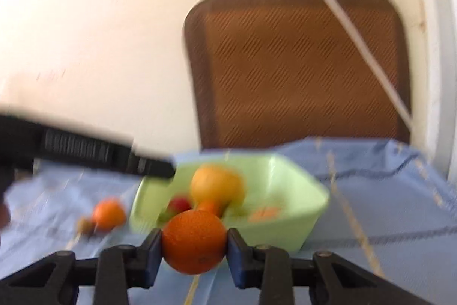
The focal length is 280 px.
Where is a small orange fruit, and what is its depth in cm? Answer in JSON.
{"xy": [194, 239], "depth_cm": 13.2}
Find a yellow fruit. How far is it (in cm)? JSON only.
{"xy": [212, 183], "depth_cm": 29.5}
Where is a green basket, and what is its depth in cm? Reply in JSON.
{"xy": [275, 181], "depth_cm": 34.2}
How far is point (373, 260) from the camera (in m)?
0.204
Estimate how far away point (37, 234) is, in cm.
31.4
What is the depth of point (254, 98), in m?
0.438
